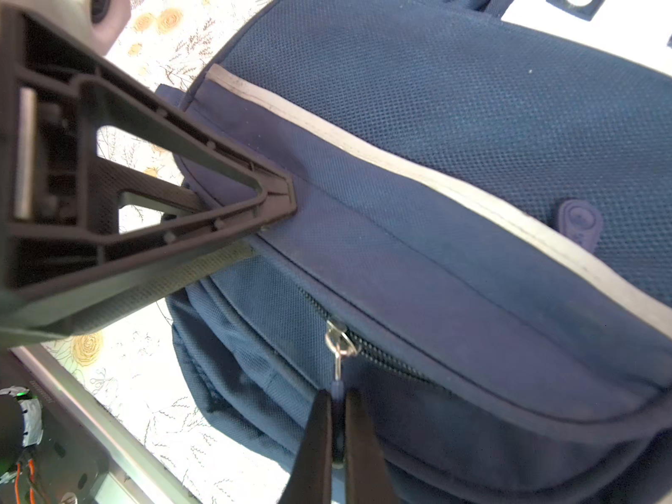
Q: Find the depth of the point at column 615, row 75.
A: About 3.9 inches
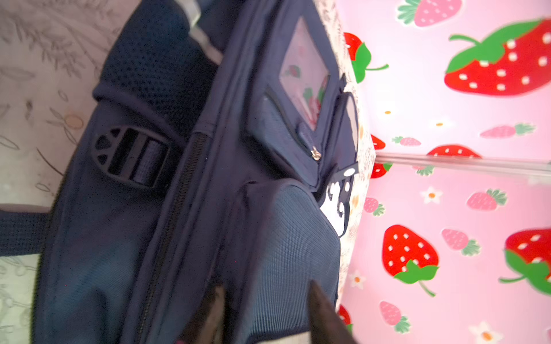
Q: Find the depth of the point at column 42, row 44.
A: About 4.3 inches
